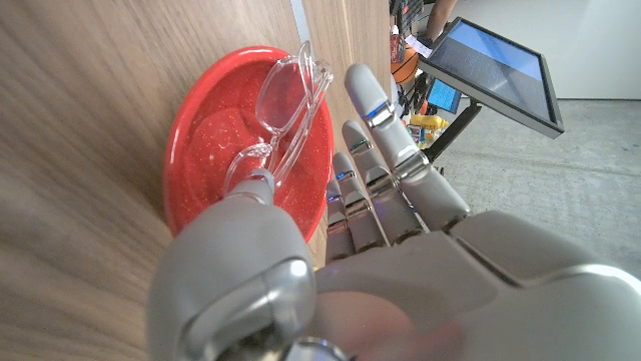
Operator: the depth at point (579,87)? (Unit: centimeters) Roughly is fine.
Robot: 162
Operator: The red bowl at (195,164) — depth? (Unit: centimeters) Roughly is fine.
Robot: 17
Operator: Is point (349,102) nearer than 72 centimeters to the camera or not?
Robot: Yes.
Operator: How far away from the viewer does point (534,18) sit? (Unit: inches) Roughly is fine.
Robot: 60
